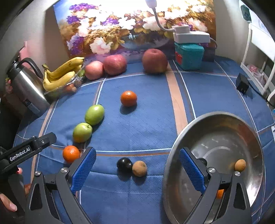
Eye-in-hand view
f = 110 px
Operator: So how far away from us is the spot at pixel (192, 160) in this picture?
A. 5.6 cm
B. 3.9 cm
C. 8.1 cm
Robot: C
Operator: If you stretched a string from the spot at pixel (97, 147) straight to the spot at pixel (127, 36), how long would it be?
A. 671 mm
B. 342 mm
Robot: B
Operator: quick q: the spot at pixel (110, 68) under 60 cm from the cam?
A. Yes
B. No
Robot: A
